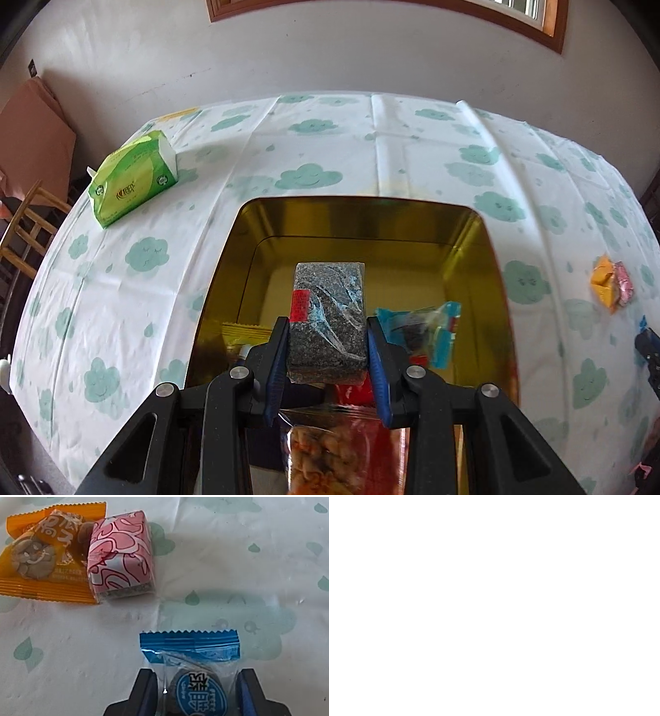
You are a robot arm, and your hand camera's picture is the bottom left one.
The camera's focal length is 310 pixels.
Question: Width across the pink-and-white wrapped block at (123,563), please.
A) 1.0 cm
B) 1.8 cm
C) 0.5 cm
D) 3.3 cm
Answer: D

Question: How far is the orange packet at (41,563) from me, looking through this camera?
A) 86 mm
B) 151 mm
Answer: B

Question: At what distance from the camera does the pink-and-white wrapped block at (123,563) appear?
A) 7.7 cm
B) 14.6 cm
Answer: B

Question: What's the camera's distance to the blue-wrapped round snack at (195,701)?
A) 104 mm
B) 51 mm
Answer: A

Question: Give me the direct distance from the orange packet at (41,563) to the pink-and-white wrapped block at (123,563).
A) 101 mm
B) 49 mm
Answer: B

